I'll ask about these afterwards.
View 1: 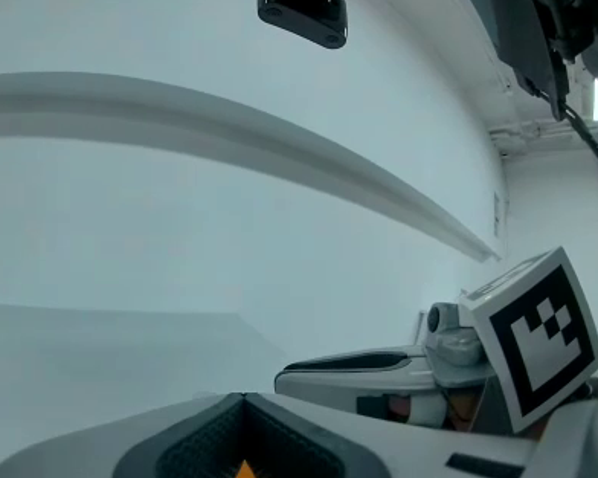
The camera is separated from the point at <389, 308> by 1.45 m.
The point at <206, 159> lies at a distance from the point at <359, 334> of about 1.19 m.
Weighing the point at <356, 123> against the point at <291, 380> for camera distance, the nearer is the point at <291, 380>.
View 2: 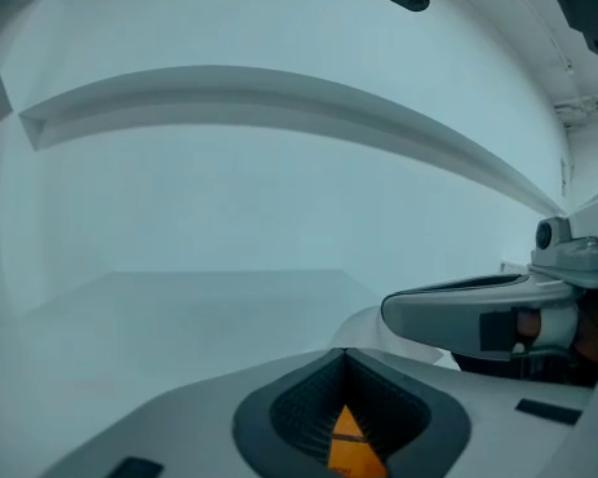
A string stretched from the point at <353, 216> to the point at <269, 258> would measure 0.41 m.
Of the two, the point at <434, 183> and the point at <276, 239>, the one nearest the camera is the point at <276, 239>.
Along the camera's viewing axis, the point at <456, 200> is 0.97 m out.
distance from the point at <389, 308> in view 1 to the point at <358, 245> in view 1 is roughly 0.53 m
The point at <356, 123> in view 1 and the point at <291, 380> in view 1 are 1.11 m apart.
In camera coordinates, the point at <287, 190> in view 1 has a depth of 0.99 m.
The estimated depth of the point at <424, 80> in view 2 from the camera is 0.68 m.
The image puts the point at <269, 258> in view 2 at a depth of 0.79 m.
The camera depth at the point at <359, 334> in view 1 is 1.28 m.
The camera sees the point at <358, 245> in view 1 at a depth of 1.24 m.
